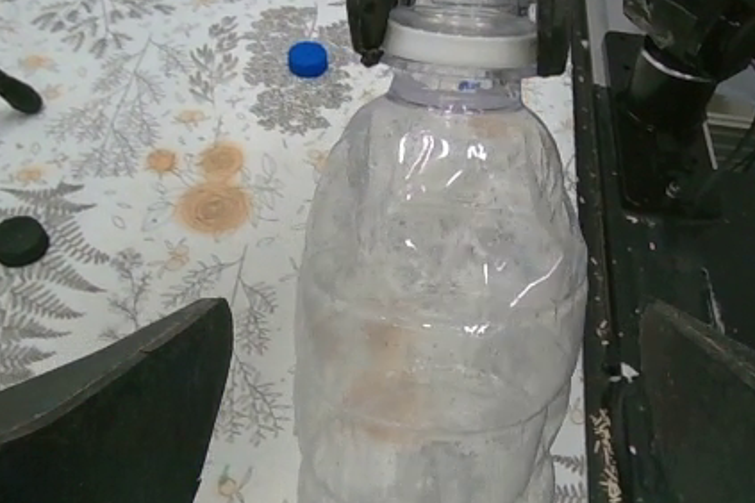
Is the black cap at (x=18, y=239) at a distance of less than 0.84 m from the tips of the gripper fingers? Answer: Yes
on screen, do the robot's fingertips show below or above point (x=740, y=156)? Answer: Below
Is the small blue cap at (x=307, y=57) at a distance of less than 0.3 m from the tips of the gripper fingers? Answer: No
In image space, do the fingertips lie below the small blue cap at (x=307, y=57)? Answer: Yes
